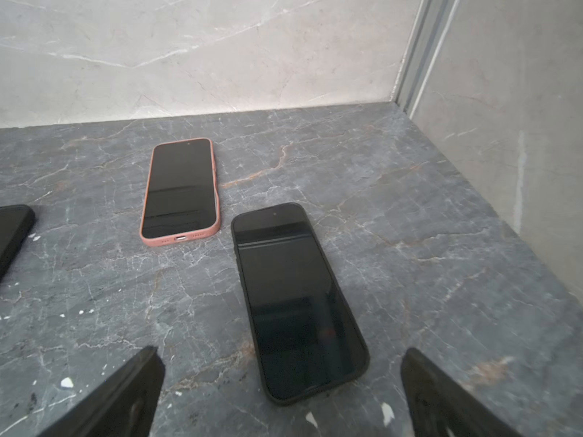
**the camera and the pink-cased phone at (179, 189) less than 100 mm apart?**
nope

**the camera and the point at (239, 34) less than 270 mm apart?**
nope

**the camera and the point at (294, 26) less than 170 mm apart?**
nope

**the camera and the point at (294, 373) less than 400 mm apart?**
yep

